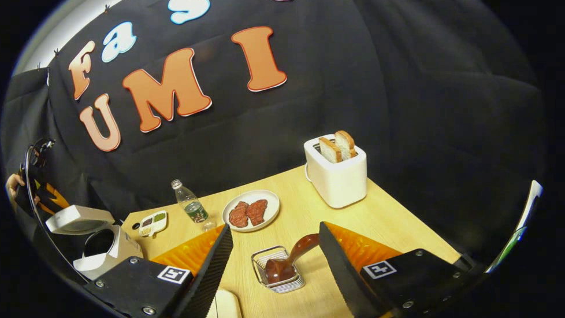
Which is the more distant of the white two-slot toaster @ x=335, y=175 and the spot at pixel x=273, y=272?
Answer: the white two-slot toaster @ x=335, y=175
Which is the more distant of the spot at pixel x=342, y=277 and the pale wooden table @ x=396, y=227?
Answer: the pale wooden table @ x=396, y=227
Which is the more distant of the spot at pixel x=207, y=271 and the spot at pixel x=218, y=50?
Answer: the spot at pixel x=218, y=50
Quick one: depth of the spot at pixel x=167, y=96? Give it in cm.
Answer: 62.9 cm
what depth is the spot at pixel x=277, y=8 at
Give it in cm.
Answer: 56.9 cm
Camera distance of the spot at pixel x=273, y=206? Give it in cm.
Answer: 58.9 cm
